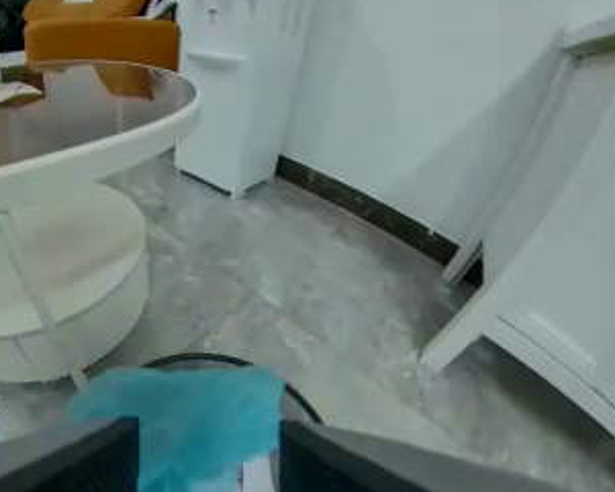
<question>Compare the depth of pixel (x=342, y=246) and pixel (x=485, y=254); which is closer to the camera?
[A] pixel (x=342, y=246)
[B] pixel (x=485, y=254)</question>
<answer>[B]</answer>
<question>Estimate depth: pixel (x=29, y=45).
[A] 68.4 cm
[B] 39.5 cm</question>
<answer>[A]</answer>
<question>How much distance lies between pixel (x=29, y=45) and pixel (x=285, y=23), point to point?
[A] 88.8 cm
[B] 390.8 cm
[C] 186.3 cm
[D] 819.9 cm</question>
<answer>[A]</answer>
